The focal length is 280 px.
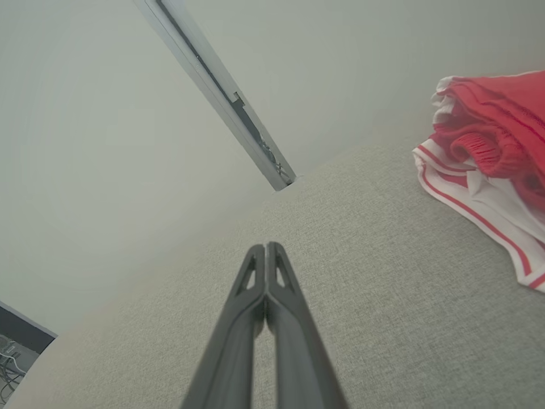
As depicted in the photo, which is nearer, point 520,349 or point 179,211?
point 520,349

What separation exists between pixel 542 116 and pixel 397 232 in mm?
121

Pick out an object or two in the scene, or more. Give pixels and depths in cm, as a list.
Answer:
- garment (531, 175): 16.3 cm

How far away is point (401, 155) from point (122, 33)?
2.003 ft

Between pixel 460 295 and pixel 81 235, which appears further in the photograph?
pixel 81 235

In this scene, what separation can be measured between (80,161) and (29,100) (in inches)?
6.71

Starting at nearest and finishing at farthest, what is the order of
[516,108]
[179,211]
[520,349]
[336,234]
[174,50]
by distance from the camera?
[520,349] < [516,108] < [336,234] < [174,50] < [179,211]

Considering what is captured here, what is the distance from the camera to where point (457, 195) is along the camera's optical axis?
0.231 meters

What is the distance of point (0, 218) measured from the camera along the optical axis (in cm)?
71.7

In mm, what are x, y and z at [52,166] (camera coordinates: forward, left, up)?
(676, 556, 96)

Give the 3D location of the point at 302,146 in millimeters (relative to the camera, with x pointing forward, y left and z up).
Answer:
(720, -77, 149)

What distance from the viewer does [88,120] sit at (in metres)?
0.640

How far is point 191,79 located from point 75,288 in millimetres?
742

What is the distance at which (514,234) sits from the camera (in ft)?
0.589

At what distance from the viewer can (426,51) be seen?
0.620 meters

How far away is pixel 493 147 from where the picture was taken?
0.175 metres

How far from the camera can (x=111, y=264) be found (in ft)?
2.711

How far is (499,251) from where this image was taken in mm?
182
